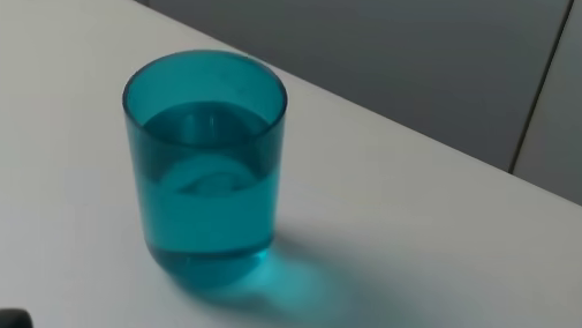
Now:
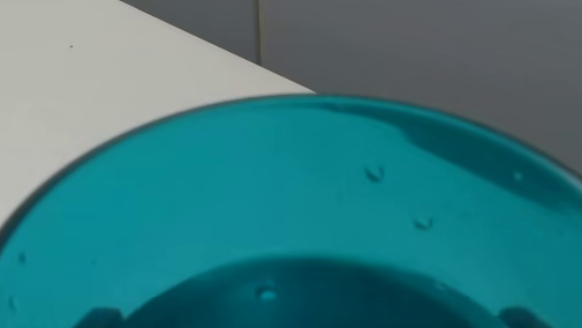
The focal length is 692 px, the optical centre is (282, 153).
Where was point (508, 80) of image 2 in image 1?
[321, 15]
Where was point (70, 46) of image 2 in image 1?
[42, 0]
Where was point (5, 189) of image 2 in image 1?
[36, 89]
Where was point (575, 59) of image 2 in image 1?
[356, 3]
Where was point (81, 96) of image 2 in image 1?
[61, 34]
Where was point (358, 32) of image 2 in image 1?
out of view
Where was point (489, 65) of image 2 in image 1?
[309, 5]
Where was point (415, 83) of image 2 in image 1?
[265, 17]
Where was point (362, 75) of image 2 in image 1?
[230, 11]
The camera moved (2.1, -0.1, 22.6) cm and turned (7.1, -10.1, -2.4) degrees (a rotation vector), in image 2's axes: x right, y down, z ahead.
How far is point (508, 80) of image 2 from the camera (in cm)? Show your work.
In image 1: (321, 15)
Lens distortion: small
Without the rotation = (321, 15) rotated by (-7.1, 10.1, 2.4) degrees = (448, 105)
Parallax in x = 448 - 508 = -60 px
Pixels from centre = 448 - 282 = 166 px
Depth = (focal length * move right - pixels from centre * move ahead) / parallax = (692 * 2.1 - 166 * 22.6) / (-60) = (1453.2 - 3751.6) / (-60) = -2298.4 / (-60) = 38.3 cm
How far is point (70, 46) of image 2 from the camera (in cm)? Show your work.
In image 1: (42, 0)
Lens distortion: small
Without the rotation = (42, 0) rotated by (-7.1, 10.1, 2.4) degrees = (180, 86)
Parallax in x = 180 - 70 = 110 px
Pixels from centre = 180 - 282 = -102 px
Depth = (focal length * move right - pixels from centre * move ahead) / parallax = (692 * 2.1 - (-102) * 22.6) / 110 = (1453.2 - (-2305.2)) / 110 = 3758.4 / 110 = 34.2 cm
